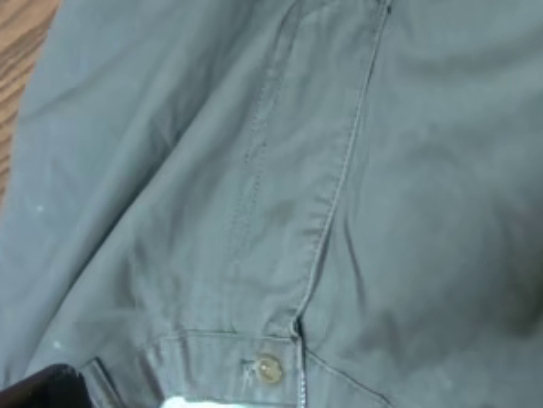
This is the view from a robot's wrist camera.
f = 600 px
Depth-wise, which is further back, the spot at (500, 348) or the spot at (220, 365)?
the spot at (220, 365)
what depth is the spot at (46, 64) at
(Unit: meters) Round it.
0.32 m
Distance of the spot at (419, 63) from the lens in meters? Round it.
0.25 m
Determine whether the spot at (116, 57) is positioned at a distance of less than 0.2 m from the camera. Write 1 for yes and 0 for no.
0
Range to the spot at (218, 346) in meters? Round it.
0.29 m
